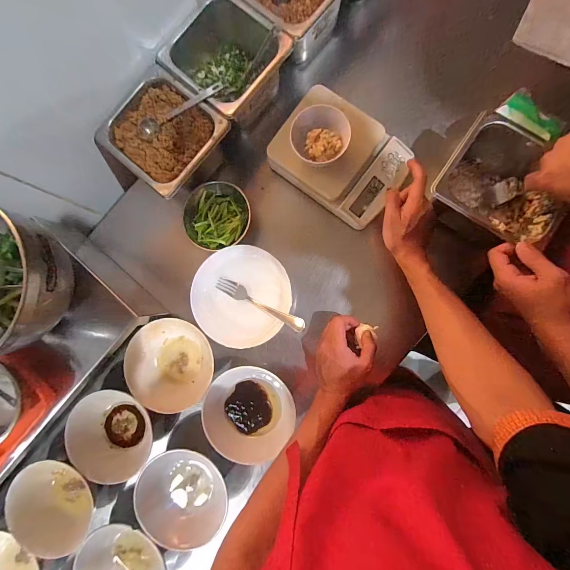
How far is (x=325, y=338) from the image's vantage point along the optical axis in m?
0.477

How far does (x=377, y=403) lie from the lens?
447 mm

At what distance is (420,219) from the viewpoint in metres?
0.447

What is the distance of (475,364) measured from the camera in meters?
0.358

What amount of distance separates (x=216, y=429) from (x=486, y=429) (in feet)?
1.259

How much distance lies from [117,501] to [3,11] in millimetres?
752

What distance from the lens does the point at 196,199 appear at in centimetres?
53.6

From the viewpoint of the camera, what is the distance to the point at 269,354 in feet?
1.763

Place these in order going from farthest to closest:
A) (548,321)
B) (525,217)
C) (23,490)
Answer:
1. (23,490)
2. (525,217)
3. (548,321)

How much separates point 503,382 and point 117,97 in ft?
2.306

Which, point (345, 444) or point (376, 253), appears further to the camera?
point (376, 253)

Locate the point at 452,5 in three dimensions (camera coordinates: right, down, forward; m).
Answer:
(0.311, -0.517, 0.543)

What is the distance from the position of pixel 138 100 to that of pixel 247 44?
23.2 centimetres

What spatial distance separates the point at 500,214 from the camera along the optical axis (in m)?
0.468

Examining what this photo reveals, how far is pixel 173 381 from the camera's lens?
1.744ft

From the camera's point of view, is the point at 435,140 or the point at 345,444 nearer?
the point at 345,444

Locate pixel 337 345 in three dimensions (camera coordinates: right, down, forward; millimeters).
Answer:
(84, 98, 471)

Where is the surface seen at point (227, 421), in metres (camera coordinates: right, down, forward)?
(-0.098, 0.232, 0.498)

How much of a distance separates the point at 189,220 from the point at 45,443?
0.517 m

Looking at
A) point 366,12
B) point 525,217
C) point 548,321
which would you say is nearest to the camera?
point 548,321

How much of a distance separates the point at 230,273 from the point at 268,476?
313mm

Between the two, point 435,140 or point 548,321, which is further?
point 435,140

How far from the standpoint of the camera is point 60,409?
0.457 meters
